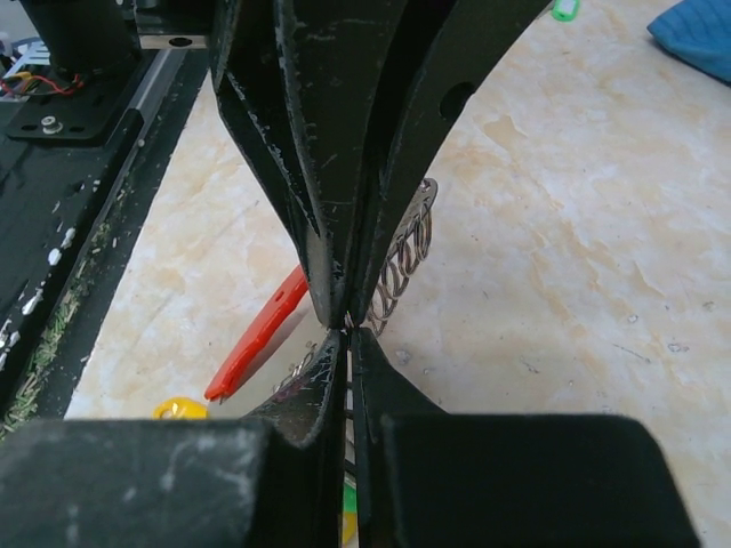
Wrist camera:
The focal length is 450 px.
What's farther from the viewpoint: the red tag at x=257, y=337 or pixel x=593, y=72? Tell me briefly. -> Pixel x=593, y=72.
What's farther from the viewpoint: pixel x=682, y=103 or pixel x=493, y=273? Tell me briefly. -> Pixel x=682, y=103.
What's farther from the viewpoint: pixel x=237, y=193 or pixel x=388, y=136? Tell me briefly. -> Pixel x=237, y=193.
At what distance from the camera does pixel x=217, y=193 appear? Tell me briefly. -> I'd estimate 11.7 in.
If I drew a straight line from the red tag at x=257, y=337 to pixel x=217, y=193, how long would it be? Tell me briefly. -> Around 5.2 in, point to point.
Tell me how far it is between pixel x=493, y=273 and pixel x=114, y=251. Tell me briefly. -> About 9.5 in.
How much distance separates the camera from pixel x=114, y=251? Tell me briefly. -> It's about 11.5 in away.
